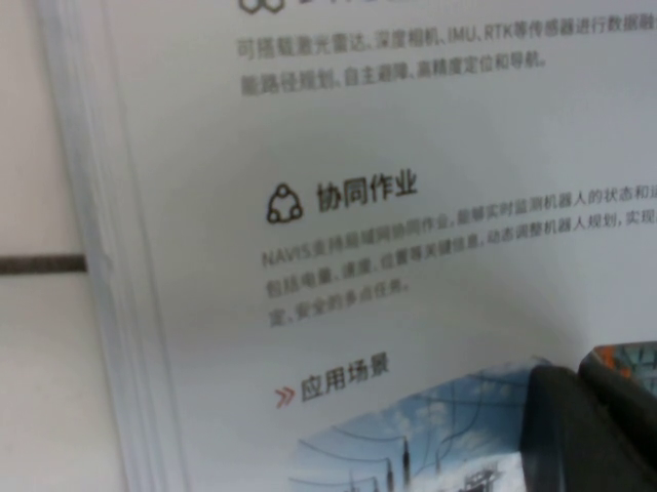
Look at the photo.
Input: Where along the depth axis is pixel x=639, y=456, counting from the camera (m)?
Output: ~0.080 meters
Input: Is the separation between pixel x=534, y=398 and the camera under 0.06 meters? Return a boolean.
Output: false
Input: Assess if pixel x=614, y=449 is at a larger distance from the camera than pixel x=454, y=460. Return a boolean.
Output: false
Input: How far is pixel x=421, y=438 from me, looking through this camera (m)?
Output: ~0.123 meters
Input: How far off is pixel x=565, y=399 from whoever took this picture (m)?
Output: ~0.096 meters
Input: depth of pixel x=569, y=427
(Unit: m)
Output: ~0.087 meters
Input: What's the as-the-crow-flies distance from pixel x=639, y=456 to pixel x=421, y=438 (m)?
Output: ~0.049 meters
